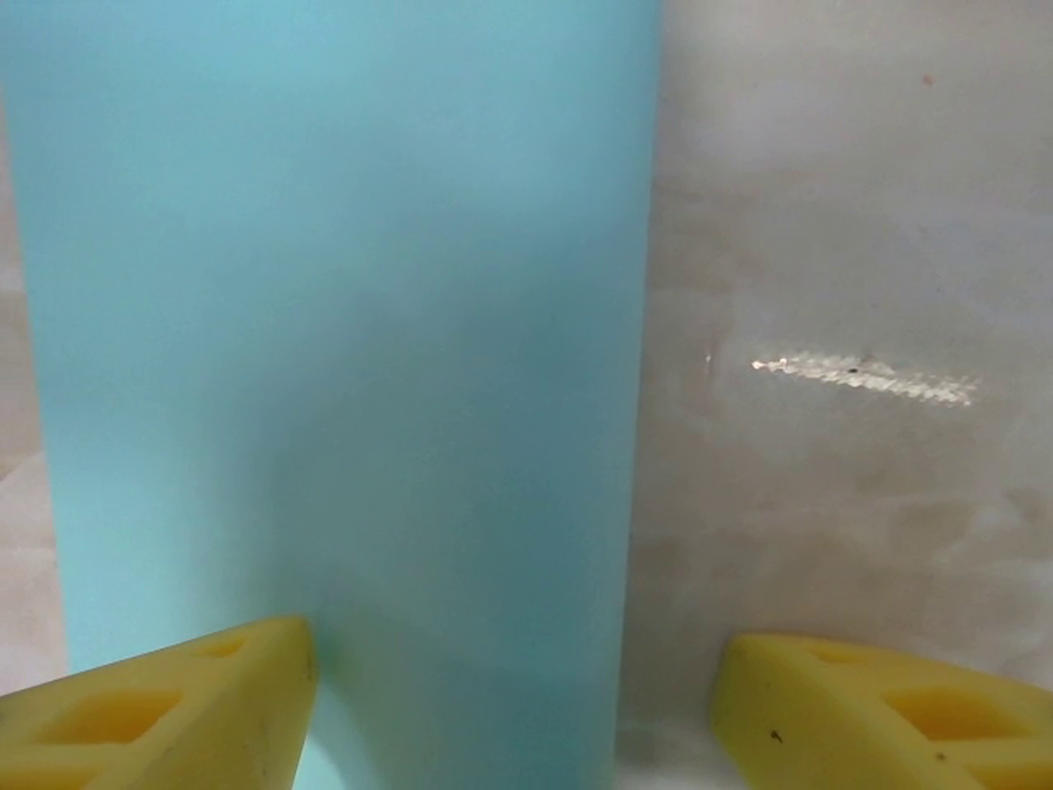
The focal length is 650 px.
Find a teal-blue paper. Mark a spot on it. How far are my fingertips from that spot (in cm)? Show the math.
Where the fingertips would meet: at (531, 646), depth ≈ 9.3 cm
Teal-blue paper: at (334, 234), depth ≈ 7.6 cm
Forward = object depth - fingertip depth = 7.6 - 9.3 = -1.7 cm
Right of the fingertips ≈ -2.3 cm
Down from the fingertips ≈ -5.5 cm
Distance = √(forward² + right² + down²) = √((-1.7)² + (-2.3)² + (-5.5)²) = 6.2 cm
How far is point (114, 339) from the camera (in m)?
0.082
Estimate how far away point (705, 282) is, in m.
0.076
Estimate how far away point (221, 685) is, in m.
0.070
